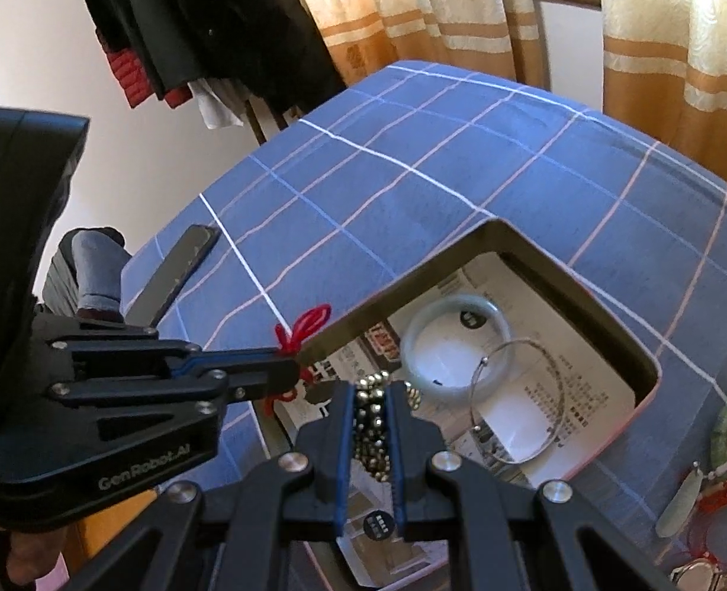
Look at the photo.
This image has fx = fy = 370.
**Question:** If I'm looking through this camera, how far away is the box seen at column 582, row 311? A rough figure will do.
**Answer:** ~19 cm.

**Question:** how far is the spot at column 633, row 347 from the spot at column 546, row 222 in real life
A rough figure will do.
**Answer:** ~14 cm.

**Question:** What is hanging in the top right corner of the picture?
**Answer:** It is a curtain with gold and cream stripes.

**Question:** Work out how far the spot at column 290, row 415 is from the box seen at column 582, row 311. A rough figure will do.
**Answer:** ~20 cm.

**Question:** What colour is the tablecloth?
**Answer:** The tablecloth is blue, with white and pinkish lines across it.

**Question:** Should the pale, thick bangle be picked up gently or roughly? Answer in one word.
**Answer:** Gently

